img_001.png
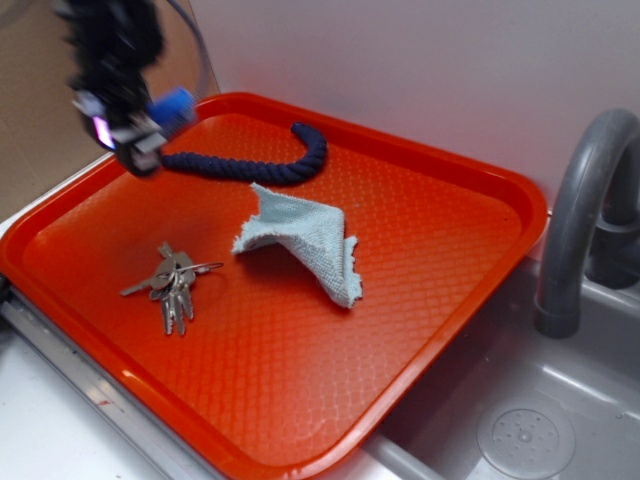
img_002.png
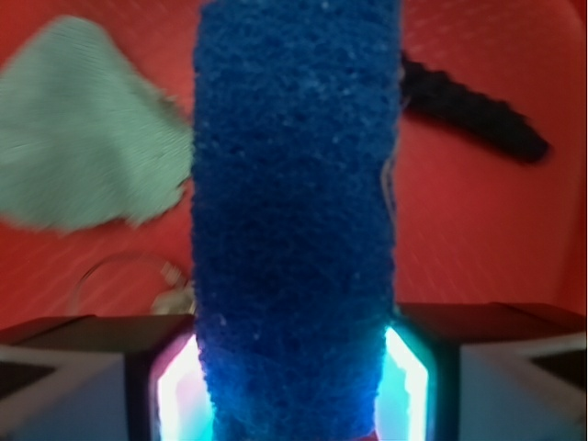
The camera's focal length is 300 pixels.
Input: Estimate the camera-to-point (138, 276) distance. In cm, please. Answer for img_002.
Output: 15.8cm
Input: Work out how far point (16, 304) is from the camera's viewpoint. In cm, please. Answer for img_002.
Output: 16.2cm
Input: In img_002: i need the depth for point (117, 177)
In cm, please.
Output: 14.2cm
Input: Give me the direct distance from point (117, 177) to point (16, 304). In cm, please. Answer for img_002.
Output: 10.3cm
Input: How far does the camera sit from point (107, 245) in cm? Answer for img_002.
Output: 15.7cm
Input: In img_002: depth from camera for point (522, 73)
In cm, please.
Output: 14.4cm
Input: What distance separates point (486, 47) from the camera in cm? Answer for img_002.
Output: 14.2cm
